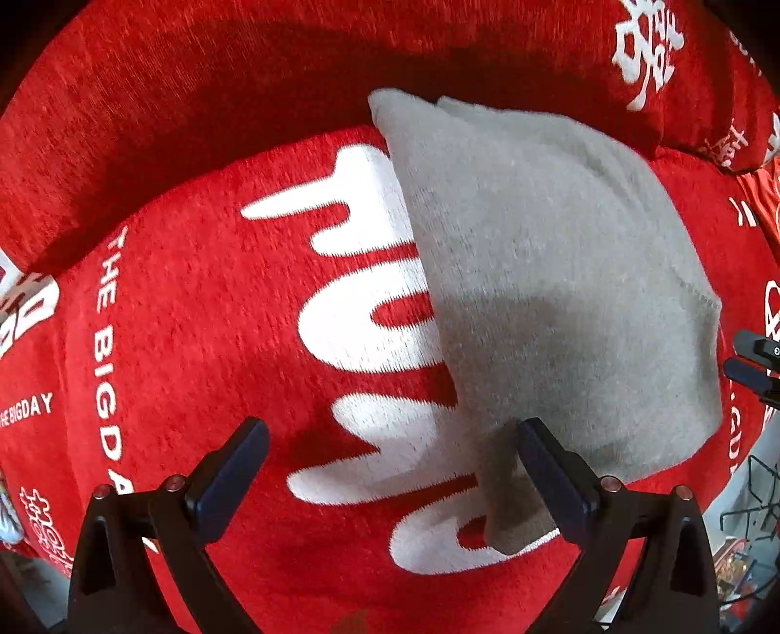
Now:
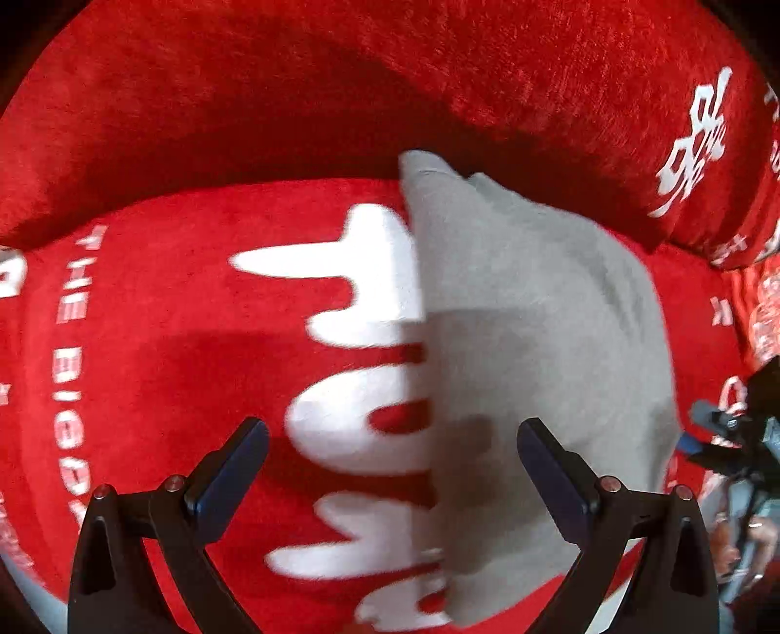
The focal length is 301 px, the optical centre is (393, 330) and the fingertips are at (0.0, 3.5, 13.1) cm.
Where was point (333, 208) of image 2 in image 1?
[321, 154]
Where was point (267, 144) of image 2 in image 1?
[251, 115]
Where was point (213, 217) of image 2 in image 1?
[219, 188]
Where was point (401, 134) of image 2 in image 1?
[358, 80]
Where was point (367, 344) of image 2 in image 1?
[364, 249]
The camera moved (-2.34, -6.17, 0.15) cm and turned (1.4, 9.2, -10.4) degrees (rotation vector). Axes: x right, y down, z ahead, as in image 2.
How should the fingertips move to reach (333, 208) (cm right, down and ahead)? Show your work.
Same point in image 1: (321, 154)
Lens distortion: too large to triangulate
Depth ≈ 20.3 cm
Right of the camera ≈ -4.3 cm
Down from the camera ≈ -8.8 cm
From the fingertips = (right, down, depth) − fingertips = (-4.3, -8.8, 20.3) − (0.0, 3.5, 13.1) = (-4.3, -12.3, 7.2) cm
Between the fingers? no
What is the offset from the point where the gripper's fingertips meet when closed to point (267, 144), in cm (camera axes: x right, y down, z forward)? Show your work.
Same point in image 1: (251, 115)
Lens distortion: too large to triangulate
Depth ≈ 15.8 cm
Right of the camera ≈ -8.3 cm
Down from the camera ≈ -12.3 cm
From the fingertips = (right, down, depth) − fingertips = (-8.3, -12.3, 15.8) − (0.0, 3.5, 13.1) = (-8.3, -15.8, 2.7) cm
Between the fingers? no
